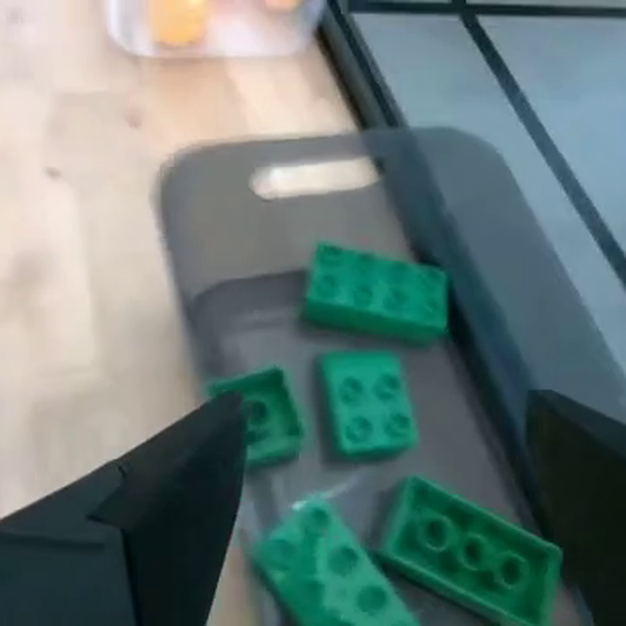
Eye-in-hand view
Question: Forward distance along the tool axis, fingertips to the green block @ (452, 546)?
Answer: Around 6.3 centimeters forward.

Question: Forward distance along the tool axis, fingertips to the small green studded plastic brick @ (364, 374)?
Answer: Around 10.9 centimeters forward.

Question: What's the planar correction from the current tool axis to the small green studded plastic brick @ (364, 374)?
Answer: It's 0.4 centimeters right and 4.6 centimeters down in the gripper's frame.

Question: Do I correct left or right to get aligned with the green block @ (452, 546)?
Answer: Right, as far as I can tell.

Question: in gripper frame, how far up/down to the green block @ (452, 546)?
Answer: The gripper's vertical error to the green block @ (452, 546), expressed in its own frame, is 9.2 centimeters down.

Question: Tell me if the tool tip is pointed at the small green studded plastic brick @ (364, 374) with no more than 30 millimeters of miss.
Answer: No.

